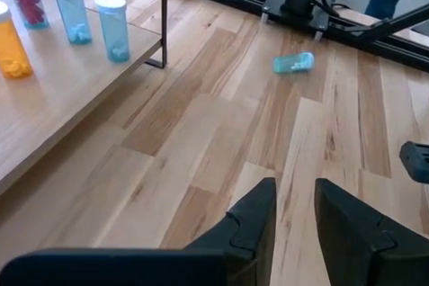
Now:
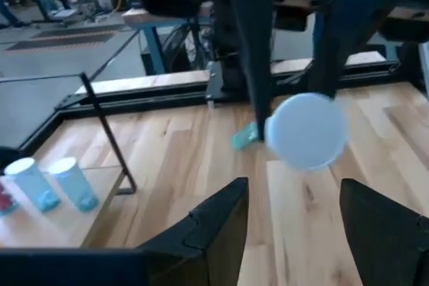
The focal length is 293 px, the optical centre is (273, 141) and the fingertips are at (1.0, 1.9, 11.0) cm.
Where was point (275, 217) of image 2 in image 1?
[292, 149]
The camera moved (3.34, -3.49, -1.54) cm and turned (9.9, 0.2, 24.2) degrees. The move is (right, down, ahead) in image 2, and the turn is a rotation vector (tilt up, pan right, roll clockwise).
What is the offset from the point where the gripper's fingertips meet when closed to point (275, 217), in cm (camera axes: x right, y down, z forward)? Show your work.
Same point in image 1: (292, 149)
Lens distortion: small
With the camera's turn undone = (292, 149) rotated by (-9.9, -0.2, -24.2) degrees = (304, 190)
Parallax in x = 304 - 275 = 29 px
Pixels from centre = 304 - 273 = 31 px
Depth = (focal length · move right - pixels from centre · move ahead) / parallax = (293 · 3.34 - 31 · (-1.54)) / 29 = (978.62 - (-47.74)) / 29 = 1026.36 / 29 = 35.4 cm
Right of the camera = (x - centre x) · depth / focal length = (275 - 273) · 35.4 / 293 = 0.2 cm
Down from the camera = (y - centre y) · depth / focal length = (217 - 141) · 35.4 / 293 = 9.2 cm
From the fingertips = (right, down, depth) - fingertips = (0.2, 9.2, 35.4) - (1.0, 1.9, 11.0) = (-0.8, 7.3, 24.4) cm
Would closing now pinch that exact spot? no
